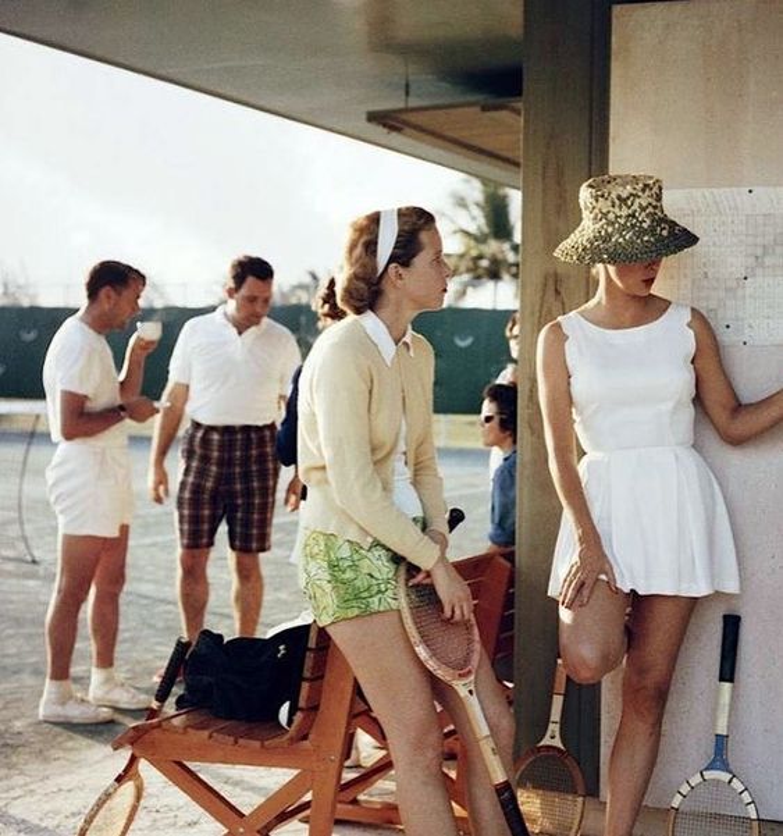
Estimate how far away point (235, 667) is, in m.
4.043
